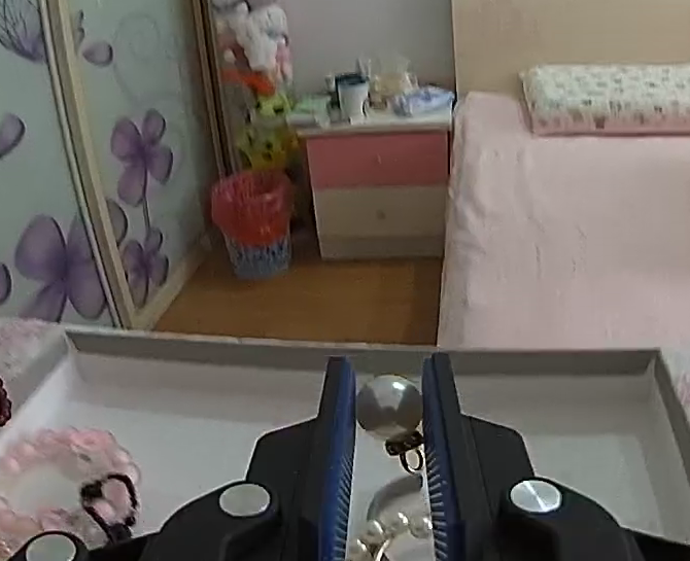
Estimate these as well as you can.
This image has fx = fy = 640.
- Estimate how far the point at column 353, row 207 lies from the point at column 229, row 105 in the physical scene. Answer in a sentence.
- The estimated distance from the point at column 353, row 207 to the point at column 229, row 105 is 0.61 m.
- Estimate how far the point at column 154, row 528 lies from the point at column 391, row 259 in the physical scene. Answer in a sentence.
- The estimated distance from the point at column 154, row 528 to the point at column 391, row 259 is 1.80 m.
- Estimate how far the point at column 316, row 357 lies from the point at column 319, row 202 in the physical scene. Answer in a sentence.
- The estimated distance from the point at column 316, row 357 to the point at column 319, row 202 is 1.70 m.
- Seen from the camera, which is farther off, the point at column 21, row 406 or the point at column 154, row 528? Answer in a sentence.
- Of the two, the point at column 21, row 406 and the point at column 154, row 528, the farther is the point at column 21, row 406.
- Does the point at column 391, row 259 fall at a range of less than 4 m from the camera?
- Yes
